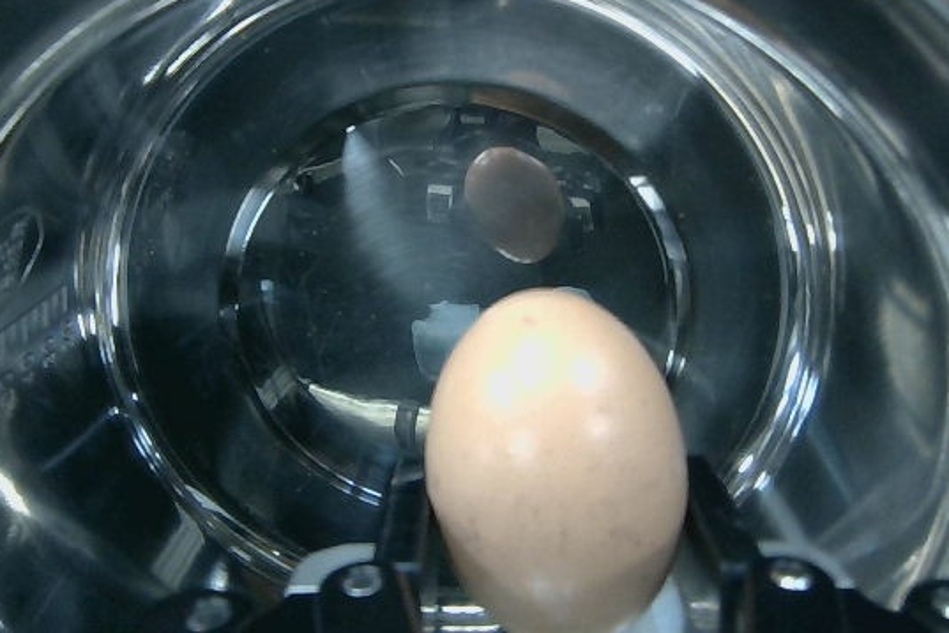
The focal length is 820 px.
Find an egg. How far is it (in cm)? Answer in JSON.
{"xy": [555, 457], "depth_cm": 12.4}
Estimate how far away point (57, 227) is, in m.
0.19
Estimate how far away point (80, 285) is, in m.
0.21
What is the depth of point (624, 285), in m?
0.24
